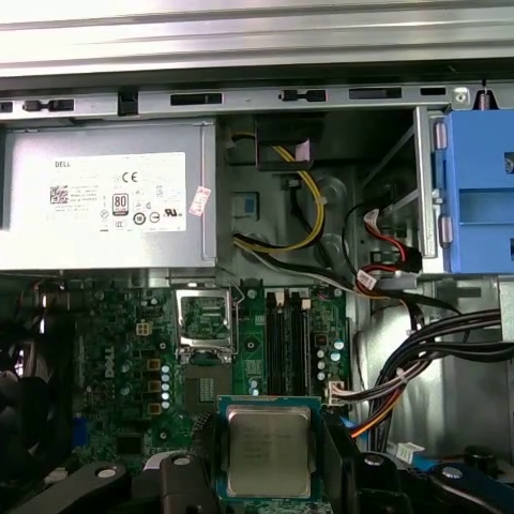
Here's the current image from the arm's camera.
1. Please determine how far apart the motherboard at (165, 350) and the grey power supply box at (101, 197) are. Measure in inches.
6.8 inches
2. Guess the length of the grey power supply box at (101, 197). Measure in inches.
4.5 inches
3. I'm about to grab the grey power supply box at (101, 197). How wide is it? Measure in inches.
3.1 inches
